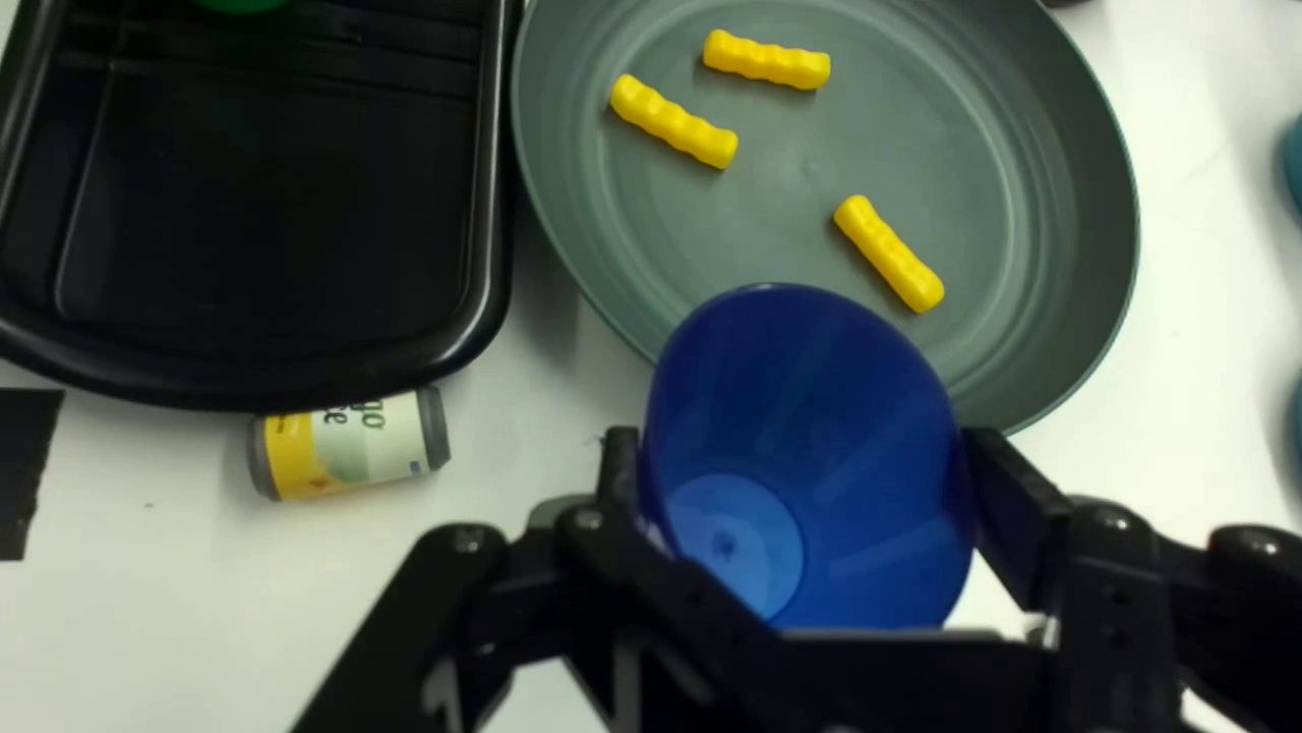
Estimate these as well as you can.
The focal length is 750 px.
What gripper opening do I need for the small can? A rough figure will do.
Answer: 1 inch
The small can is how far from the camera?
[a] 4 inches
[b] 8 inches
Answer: b
